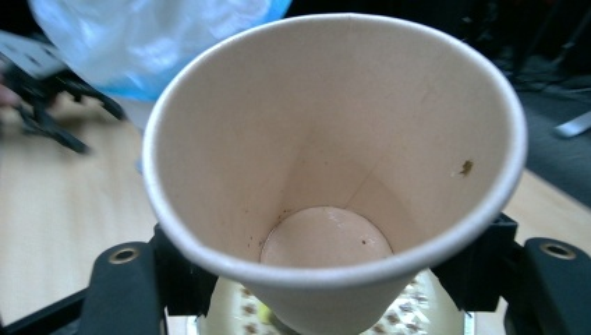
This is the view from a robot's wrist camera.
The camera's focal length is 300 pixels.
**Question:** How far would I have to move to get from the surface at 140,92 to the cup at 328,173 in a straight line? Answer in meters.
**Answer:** They're about 0.196 m apart.

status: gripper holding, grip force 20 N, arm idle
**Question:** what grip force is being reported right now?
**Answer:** The reported grip force is 20 N.

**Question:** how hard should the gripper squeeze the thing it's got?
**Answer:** lightly, so it doesn't crush

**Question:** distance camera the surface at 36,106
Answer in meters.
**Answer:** Roughly 0.397 m.

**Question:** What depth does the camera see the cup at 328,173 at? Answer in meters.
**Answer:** I'd say 0.137 m.

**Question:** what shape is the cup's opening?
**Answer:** round

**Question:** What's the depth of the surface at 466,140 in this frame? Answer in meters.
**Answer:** About 0.074 m.

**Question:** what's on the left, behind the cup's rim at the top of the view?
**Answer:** a bluish, see-through plastic bag

